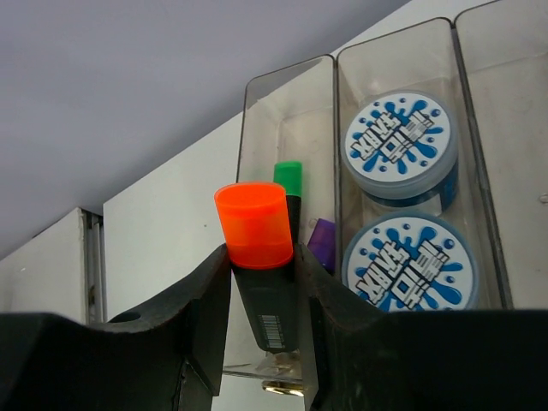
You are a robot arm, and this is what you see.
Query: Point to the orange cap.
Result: [255, 224]
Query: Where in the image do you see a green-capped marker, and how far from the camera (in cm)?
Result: [288, 178], 28 centimetres
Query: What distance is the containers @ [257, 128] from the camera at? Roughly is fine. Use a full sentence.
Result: The scene depth at the containers @ [257, 128] is 29 centimetres.
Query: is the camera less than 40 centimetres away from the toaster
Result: I can't find the toaster in this picture.
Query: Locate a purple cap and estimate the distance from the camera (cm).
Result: [322, 244], 25 centimetres
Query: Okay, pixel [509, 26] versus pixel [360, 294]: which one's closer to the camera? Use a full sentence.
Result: Out of pixel [509, 26] and pixel [360, 294], closest to the camera is pixel [360, 294].
